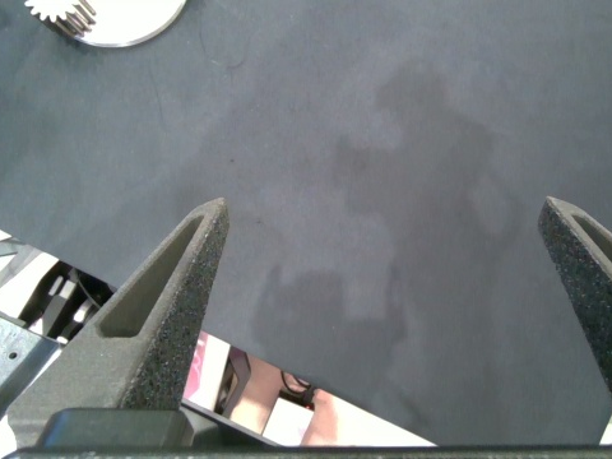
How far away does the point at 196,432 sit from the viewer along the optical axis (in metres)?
0.389

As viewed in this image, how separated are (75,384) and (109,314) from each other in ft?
0.057

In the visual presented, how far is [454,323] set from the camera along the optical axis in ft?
1.173

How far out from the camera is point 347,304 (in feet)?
1.185

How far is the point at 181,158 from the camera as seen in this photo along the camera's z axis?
1.219 ft

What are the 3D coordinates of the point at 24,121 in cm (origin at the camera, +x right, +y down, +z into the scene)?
(-23.9, -9.2, 37.6)

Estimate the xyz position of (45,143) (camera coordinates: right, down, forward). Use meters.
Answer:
(-0.221, -0.074, 0.375)

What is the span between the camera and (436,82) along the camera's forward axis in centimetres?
37.2

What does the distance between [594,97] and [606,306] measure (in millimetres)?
378

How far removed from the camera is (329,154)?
1.212 feet

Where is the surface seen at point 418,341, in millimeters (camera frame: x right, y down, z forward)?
(100, 99, 358)

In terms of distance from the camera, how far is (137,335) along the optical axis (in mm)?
80

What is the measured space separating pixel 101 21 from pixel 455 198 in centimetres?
34.7

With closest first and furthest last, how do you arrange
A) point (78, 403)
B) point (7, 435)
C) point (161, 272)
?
point (78, 403), point (161, 272), point (7, 435)

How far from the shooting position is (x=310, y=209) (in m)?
0.367

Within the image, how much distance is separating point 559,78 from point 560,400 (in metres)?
0.299

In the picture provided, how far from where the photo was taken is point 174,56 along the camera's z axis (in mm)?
378

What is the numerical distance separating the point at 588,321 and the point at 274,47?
35.1 centimetres

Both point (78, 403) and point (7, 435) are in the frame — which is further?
point (7, 435)

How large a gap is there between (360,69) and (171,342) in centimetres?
34.1

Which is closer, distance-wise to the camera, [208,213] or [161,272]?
[161,272]

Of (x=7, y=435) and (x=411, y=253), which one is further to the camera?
(x=7, y=435)

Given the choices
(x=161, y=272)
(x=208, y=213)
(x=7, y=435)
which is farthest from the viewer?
(x=7, y=435)
